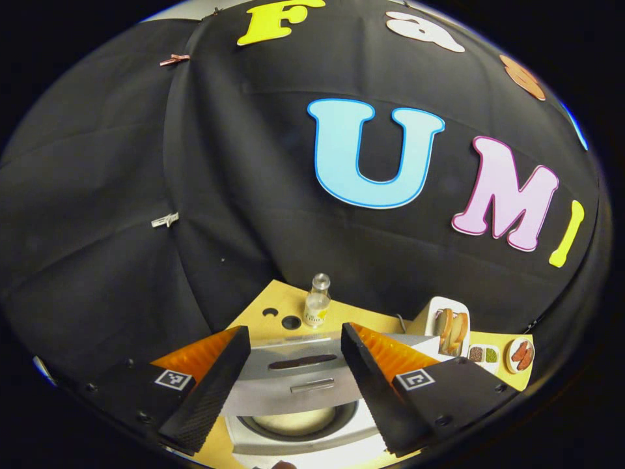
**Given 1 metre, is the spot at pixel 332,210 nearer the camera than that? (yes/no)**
yes

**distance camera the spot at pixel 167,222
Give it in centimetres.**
roughly 56.8 centimetres

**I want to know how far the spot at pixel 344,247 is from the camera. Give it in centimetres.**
roughly 58.6 centimetres

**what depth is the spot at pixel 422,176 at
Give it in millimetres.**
roughly 435 millimetres

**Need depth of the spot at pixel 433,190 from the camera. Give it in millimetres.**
roughly 441 millimetres

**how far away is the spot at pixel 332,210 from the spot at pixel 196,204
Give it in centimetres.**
roughly 46.3 centimetres

